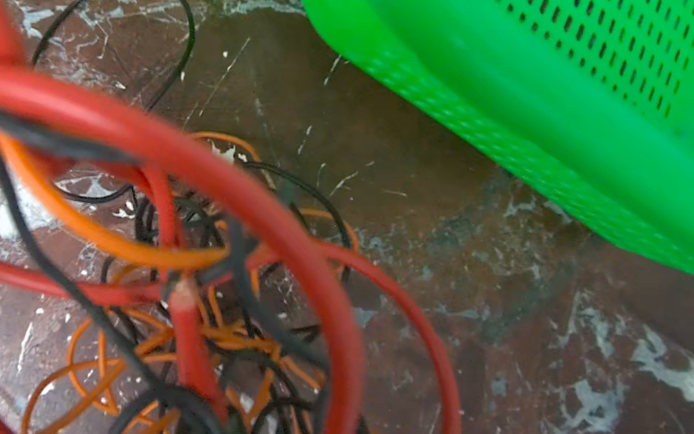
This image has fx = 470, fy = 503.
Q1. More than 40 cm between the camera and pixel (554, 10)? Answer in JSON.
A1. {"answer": false}

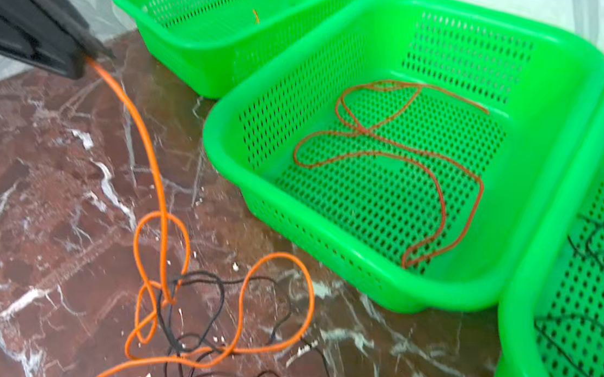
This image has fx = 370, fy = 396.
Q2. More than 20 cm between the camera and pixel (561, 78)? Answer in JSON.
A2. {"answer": true}

